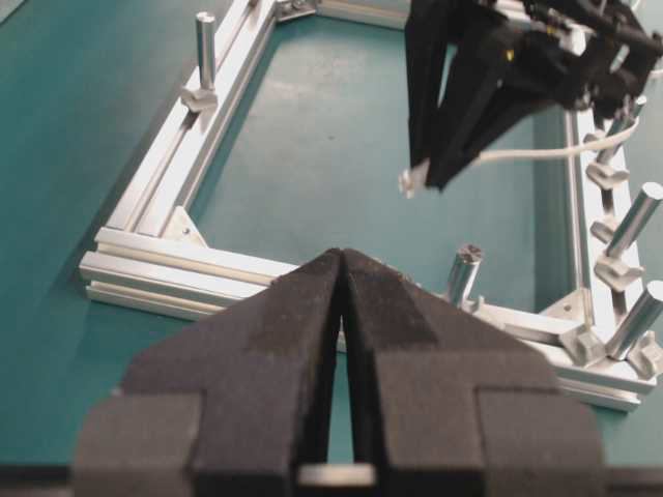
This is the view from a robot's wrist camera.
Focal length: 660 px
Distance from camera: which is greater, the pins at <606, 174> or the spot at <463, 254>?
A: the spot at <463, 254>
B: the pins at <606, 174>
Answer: B
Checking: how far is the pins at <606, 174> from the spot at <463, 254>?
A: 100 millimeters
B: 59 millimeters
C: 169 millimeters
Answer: C
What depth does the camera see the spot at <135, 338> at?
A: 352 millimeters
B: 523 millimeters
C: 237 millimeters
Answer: A
